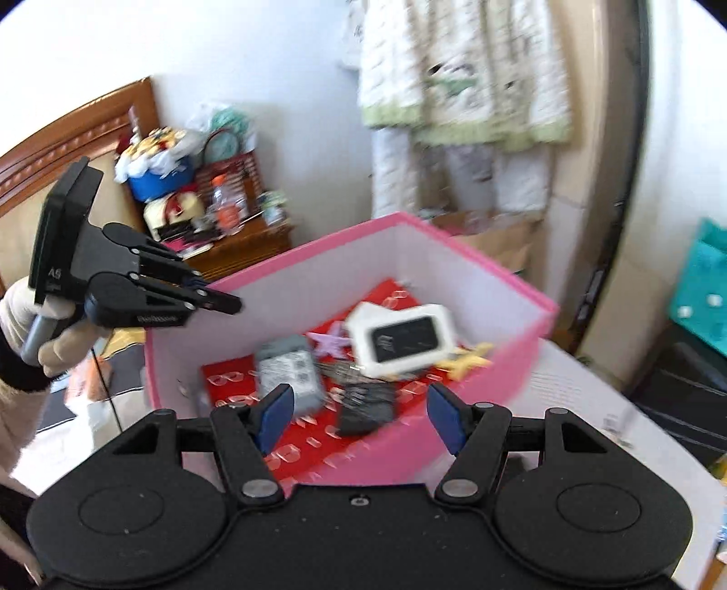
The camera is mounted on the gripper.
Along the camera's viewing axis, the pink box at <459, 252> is 300 millimetres out.
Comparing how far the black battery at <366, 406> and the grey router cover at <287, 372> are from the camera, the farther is the grey router cover.
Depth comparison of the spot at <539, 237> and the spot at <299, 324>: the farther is the spot at <539, 237>.
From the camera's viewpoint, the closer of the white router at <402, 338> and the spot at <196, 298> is the spot at <196, 298>.
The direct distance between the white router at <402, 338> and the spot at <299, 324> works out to 113 millimetres.
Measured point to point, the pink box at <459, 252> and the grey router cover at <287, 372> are 197 millimetres apart.
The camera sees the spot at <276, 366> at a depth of 321 millimetres.
